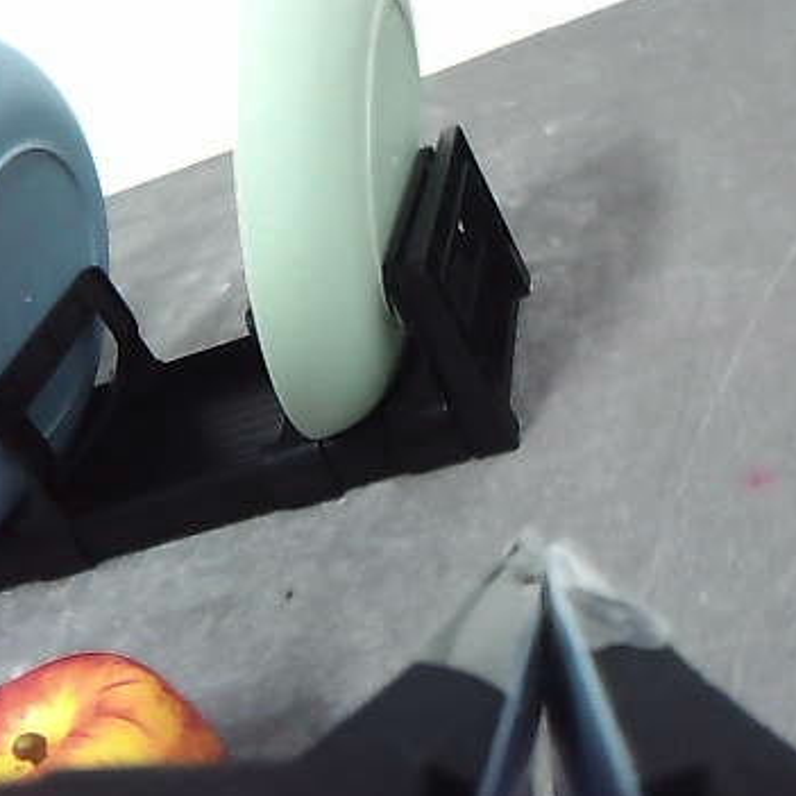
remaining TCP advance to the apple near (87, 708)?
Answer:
Something like 8.1 cm.
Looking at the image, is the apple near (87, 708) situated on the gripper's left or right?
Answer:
The apple near (87, 708)? left.
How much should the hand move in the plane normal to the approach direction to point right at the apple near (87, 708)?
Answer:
Move 10.7 cm left and 8.9 cm down.
